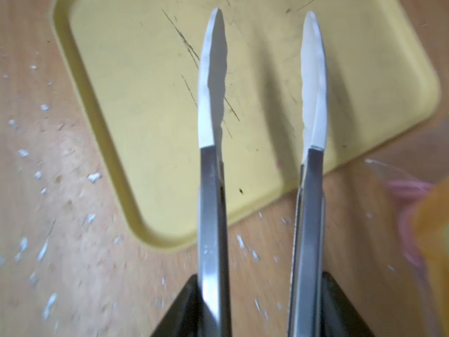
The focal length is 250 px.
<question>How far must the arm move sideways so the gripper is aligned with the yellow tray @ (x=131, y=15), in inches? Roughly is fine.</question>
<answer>4 left</answer>
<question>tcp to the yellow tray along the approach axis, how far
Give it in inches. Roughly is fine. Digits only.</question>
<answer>7</answer>
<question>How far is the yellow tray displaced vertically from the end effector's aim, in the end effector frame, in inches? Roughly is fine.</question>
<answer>3 up</answer>
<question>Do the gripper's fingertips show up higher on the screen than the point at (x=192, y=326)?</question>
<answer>yes</answer>
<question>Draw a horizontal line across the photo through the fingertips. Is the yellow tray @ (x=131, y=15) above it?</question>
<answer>yes</answer>
